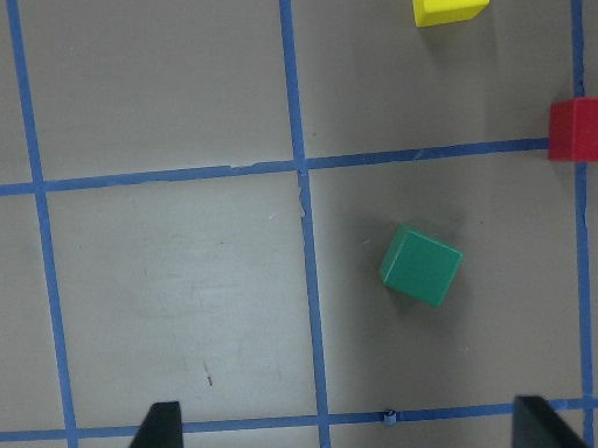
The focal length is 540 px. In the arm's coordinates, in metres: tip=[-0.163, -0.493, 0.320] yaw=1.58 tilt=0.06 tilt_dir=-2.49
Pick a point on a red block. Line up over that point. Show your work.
Red block: pixel (592, 130)
Going straight down, the gripper lands at: (332, 258)
Error right in the image ≈ 0.202 m
Error up in the image ≈ 0.103 m
Image right, in the arm's axes = (cos(yaw), sin(yaw)) = (cos(1.58), sin(1.58)) = (-0.009, 1.000)
Image up, in the arm's axes = (-sin(yaw), cos(yaw)) = (-1.000, -0.009)
Move = error right · image right + error up · image up = 0.202 · (-0.009, 1.000) + 0.103 · (-1.000, -0.009) = (-0.105, 0.201) m
Target = tip + move = (-0.163, -0.493) + (-0.105, 0.201) = (-0.268, -0.292) m
Distance to move = √((-0.105)² + 0.201²) = 0.227 m
Lined up before moving (within 0.02 m)? 0.227 ≥ 0.02, so no
